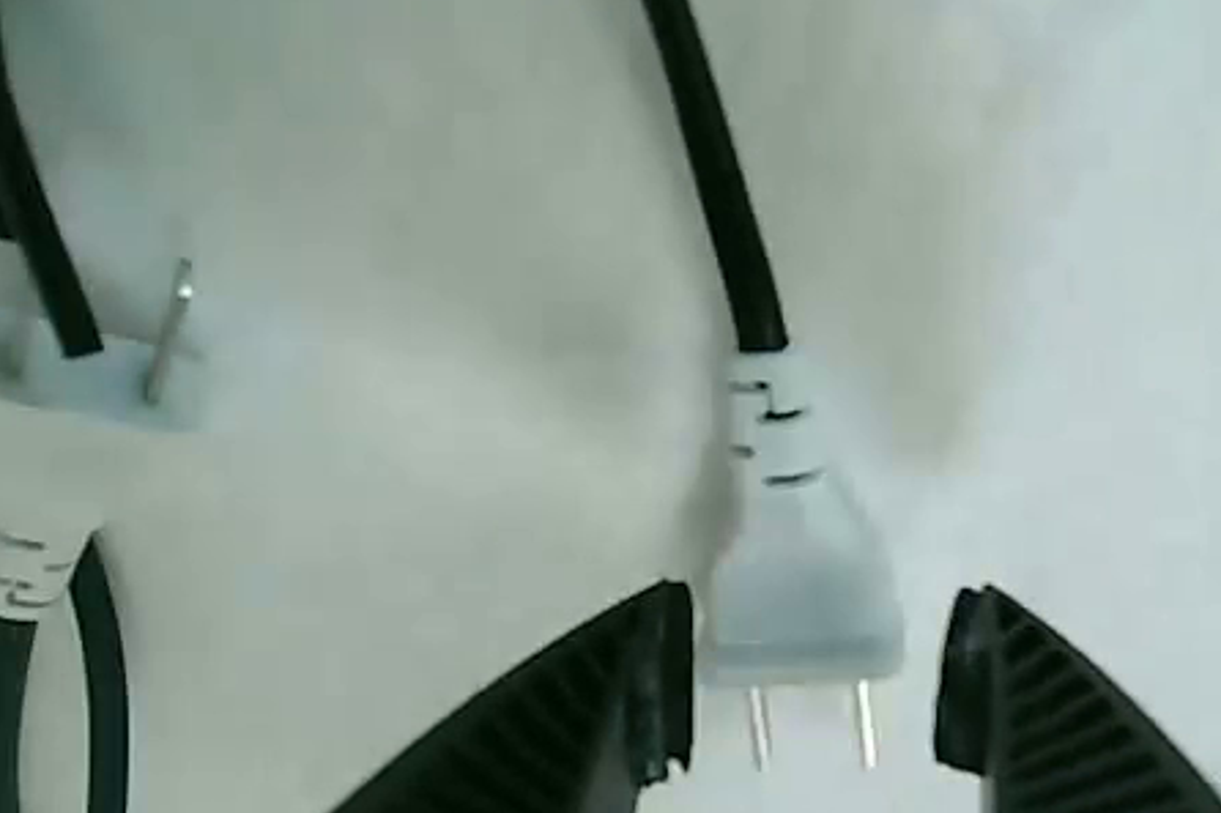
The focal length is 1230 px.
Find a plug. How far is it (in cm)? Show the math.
Position in the image: (800, 592)
Edges: (721, 557), (888, 557)
Apparent size = 888 − 721 = 167 px
Physical size ≈ 1.8 cm
Depth = focal length × physical size ÷ apparent size = 1230 × 1.8 ÷ 167 = 13.3 cm
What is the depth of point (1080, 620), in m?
0.141
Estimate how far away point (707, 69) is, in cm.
11.3
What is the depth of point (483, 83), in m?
0.117
